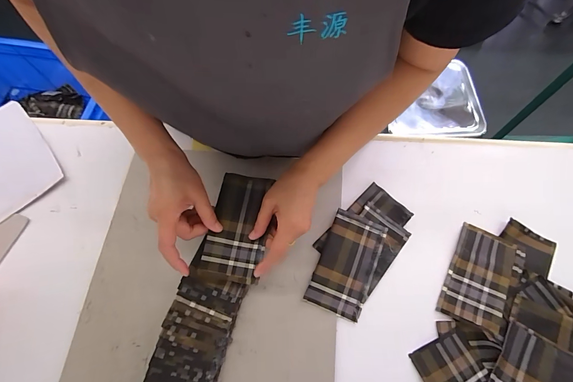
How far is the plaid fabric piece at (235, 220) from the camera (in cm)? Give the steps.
Edge pixels: (254, 177), (220, 279)
Real span ≈ 15.1 cm
Span in pixels = sqrt((254 - 220)^2 + (279 - 177)^2) = 108 px
Focal length ≈ 290 px
Distance from the camera = focal length * real span / span in pixels = 290 * 15.1 / 108 = 40.5 cm
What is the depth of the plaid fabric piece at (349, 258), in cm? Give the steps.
Edge pixels: (363, 217), (329, 310)
Real span ≈ 15.0 cm
Span in pixels = sqrt((363 - 329)^2 + (310 - 217)^2) = 99 px
Distance from the camera = focal length * real span / span in pixels = 290 * 15.0 / 99 = 43.9 cm
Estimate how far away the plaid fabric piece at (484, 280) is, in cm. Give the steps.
Edge pixels: (497, 236), (468, 322)
Real span ≈ 13.5 cm
Span in pixels = sqrt((497 - 468)^2 + (322 - 236)^2) = 91 px
Distance from the camera = focal length * real span / span in pixels = 290 * 13.5 / 91 = 43.0 cm
